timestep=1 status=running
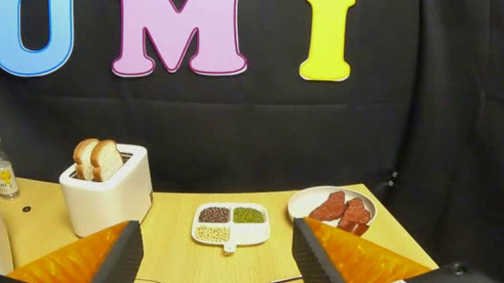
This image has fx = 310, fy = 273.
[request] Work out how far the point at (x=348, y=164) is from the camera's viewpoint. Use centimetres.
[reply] about 100.2 centimeters
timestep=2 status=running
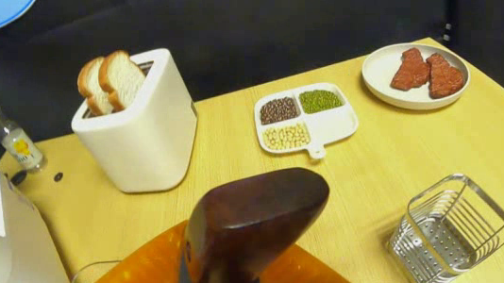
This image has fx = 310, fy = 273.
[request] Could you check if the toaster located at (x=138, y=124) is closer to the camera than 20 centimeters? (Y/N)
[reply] N
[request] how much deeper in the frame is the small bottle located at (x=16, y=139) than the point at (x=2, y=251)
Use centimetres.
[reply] about 28.5 centimeters
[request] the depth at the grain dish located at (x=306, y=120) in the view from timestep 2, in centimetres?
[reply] about 48.6 centimeters
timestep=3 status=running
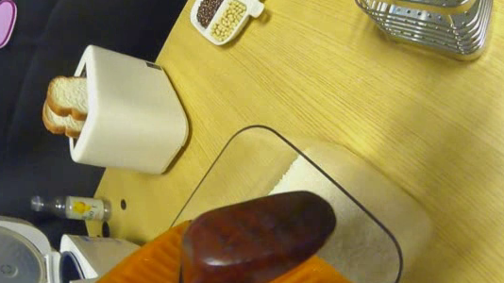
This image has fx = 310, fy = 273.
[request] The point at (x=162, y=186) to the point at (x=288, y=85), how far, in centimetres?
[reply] about 30.3 centimeters
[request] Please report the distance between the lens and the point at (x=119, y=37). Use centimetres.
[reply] about 60.2 centimeters
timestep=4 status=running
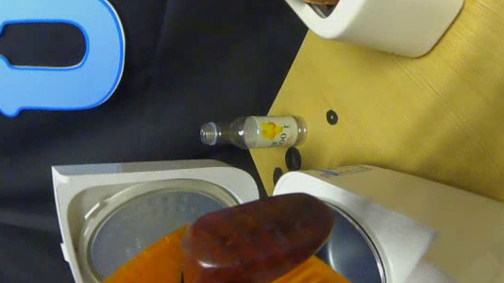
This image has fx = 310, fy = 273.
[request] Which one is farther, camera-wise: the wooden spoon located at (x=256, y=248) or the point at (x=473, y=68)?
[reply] the point at (x=473, y=68)
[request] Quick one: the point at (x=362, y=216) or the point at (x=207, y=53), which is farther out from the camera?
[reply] the point at (x=207, y=53)
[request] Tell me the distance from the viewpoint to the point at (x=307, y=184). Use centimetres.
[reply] about 31.3 centimeters
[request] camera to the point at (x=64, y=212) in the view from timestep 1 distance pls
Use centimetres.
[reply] about 60.9 centimeters
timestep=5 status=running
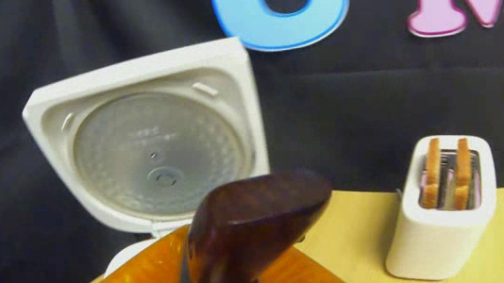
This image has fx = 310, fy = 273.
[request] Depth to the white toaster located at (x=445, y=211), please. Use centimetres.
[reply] about 31.7 centimeters
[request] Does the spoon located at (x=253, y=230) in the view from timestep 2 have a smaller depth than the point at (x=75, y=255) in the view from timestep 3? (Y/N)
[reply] Y
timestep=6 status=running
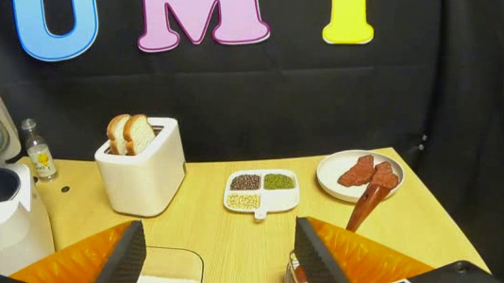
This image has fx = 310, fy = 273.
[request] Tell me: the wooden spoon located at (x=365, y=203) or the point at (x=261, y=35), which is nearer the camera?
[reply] the wooden spoon located at (x=365, y=203)
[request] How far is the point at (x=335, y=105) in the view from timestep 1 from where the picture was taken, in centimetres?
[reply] about 90.8 centimeters
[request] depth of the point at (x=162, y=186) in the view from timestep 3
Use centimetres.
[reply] about 50.8 centimeters
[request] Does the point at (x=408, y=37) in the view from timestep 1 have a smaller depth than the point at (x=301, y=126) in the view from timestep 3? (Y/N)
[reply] N
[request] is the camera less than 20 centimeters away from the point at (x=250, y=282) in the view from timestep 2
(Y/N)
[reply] Y
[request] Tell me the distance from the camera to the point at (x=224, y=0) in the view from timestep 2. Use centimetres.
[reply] about 58.7 centimeters
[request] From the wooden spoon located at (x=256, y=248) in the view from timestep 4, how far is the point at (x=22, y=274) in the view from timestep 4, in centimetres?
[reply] about 102.1 centimeters
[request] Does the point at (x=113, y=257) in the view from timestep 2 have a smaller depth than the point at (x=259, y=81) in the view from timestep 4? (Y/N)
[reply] Y
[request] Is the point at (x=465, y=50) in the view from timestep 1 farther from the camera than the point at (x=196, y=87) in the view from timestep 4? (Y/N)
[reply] Y
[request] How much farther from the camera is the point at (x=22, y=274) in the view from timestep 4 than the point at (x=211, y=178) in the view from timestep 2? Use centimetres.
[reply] 21.1 centimeters
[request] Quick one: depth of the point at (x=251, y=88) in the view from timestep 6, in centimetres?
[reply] about 84.1 centimeters
